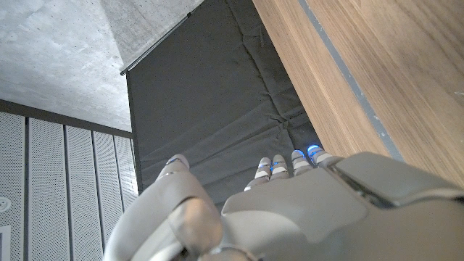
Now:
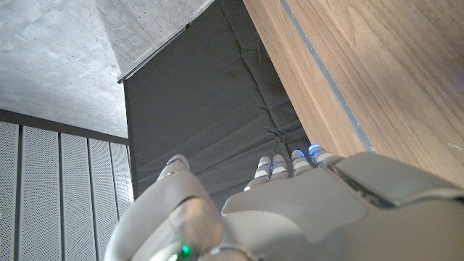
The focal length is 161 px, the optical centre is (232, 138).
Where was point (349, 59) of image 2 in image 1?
[355, 21]
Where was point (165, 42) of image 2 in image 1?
[167, 32]
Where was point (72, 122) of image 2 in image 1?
[76, 115]
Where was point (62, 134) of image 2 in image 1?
[67, 126]
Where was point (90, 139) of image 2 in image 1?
[95, 132]
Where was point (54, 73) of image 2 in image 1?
[58, 64]
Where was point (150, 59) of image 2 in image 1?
[152, 49]
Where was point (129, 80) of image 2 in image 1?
[131, 71]
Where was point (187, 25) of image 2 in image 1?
[188, 14]
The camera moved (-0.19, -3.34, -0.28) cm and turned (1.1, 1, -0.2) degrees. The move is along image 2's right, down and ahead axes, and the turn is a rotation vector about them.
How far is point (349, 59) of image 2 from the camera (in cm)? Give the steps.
In image 1: (355, 21)
Lens distortion: small, but non-square pixels can throw off triangulation
Depth: about 19.6 cm
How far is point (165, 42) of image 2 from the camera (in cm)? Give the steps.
In image 1: (167, 32)
Lens distortion: small, but non-square pixels can throw off triangulation
Depth: about 97.2 cm
